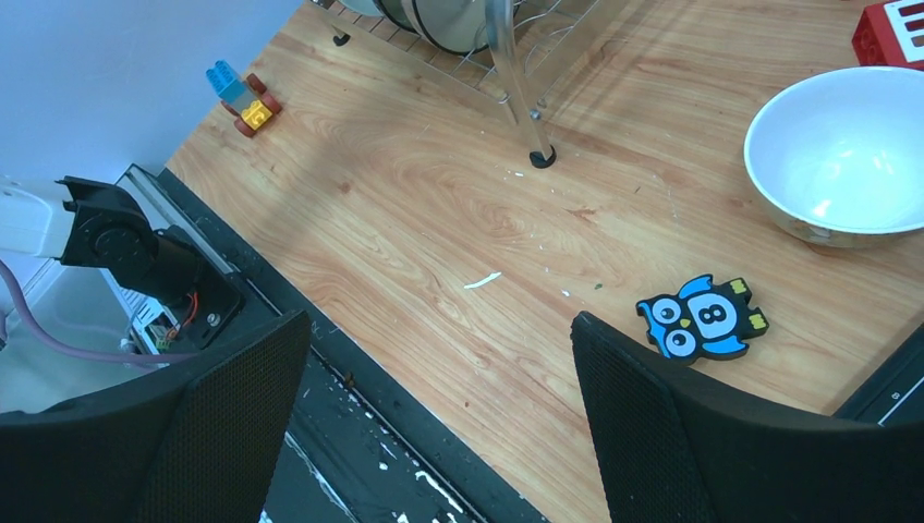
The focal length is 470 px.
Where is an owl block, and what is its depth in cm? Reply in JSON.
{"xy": [704, 320], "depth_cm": 30.1}
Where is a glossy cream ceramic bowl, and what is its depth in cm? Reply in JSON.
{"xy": [836, 133], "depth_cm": 30.6}
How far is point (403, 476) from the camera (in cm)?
35.6
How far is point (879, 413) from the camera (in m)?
0.248
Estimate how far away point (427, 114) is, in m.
0.510
